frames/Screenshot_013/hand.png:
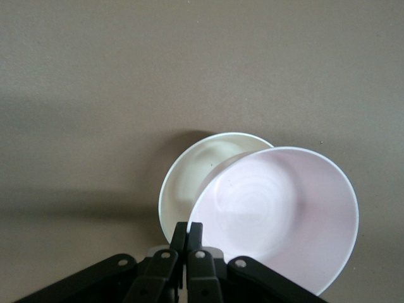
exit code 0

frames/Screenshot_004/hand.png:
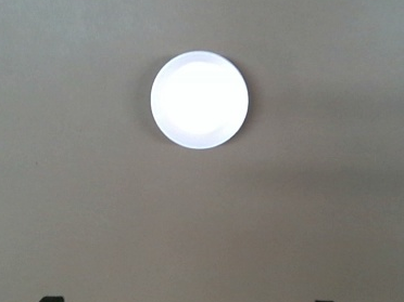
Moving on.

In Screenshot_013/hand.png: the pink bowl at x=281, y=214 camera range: 20.0 cm.
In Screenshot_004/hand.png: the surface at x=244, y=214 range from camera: 59.7 cm.
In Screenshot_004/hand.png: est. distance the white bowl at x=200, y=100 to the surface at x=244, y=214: 17.5 cm.
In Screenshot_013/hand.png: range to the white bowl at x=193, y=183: 22.9 cm.
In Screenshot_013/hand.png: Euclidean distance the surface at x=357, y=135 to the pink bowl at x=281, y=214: 14.8 cm.
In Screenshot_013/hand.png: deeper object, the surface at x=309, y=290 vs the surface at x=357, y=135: The surface at x=357, y=135.
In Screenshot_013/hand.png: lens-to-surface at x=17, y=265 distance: 21.0 cm.
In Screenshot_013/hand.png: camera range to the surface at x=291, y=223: 19.9 cm.
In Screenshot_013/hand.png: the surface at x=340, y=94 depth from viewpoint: 25.7 cm.
